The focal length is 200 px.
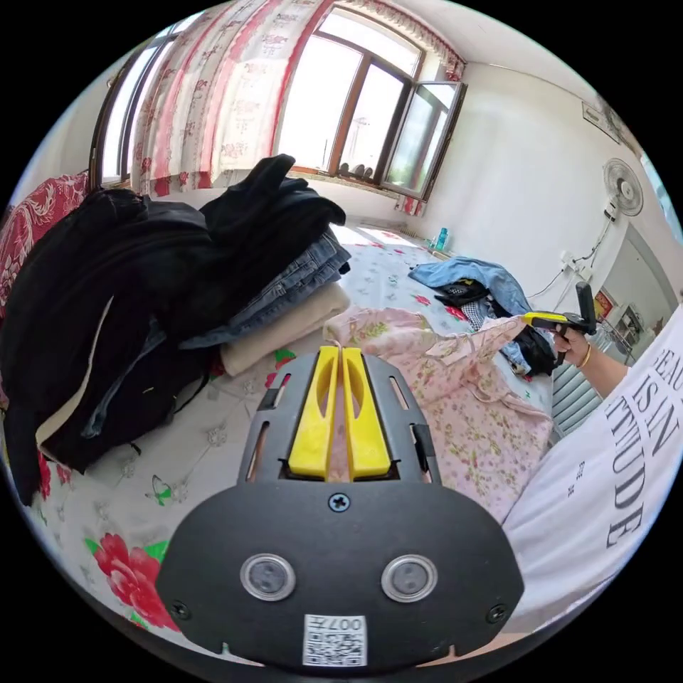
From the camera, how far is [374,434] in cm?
7.2

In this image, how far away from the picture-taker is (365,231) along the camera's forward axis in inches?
56.10

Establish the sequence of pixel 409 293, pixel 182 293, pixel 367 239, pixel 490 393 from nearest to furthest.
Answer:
pixel 182 293, pixel 490 393, pixel 409 293, pixel 367 239

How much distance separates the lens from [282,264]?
29.8cm

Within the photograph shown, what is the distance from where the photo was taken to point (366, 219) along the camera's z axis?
165.7cm

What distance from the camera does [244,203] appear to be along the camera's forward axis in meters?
0.256

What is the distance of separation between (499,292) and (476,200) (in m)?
1.343

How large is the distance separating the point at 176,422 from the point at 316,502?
35.4cm

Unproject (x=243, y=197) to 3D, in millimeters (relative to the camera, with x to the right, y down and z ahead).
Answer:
(-169, -252, 259)

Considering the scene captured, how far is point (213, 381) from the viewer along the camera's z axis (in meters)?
0.328

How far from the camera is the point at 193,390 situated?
0.300 metres

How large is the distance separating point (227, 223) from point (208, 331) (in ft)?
0.585

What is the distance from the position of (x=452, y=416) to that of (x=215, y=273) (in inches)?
20.22

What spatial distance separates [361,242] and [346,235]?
0.394ft

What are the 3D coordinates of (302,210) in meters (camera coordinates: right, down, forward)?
(-0.064, -0.213, 0.270)

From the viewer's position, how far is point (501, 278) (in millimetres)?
728

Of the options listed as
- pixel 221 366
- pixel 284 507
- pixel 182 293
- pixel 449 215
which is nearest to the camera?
pixel 284 507

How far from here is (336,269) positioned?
34.0 cm

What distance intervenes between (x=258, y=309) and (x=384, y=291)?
53.3cm

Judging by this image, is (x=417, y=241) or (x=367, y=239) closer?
(x=367, y=239)

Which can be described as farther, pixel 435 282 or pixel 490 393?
pixel 435 282

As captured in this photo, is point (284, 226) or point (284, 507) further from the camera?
point (284, 226)

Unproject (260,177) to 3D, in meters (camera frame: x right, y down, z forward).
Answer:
(-0.142, -0.287, 0.251)
